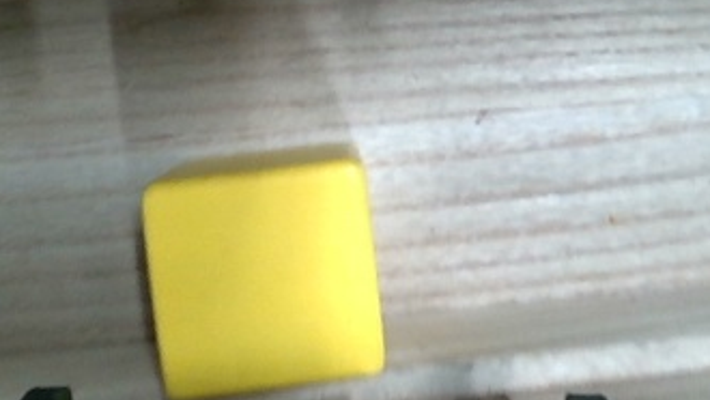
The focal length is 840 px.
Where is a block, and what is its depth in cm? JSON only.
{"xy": [265, 274], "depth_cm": 18.1}
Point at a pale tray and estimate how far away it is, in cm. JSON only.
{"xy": [657, 173], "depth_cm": 23.3}
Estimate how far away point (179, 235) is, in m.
0.179
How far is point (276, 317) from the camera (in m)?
0.181
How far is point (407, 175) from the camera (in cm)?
22.9
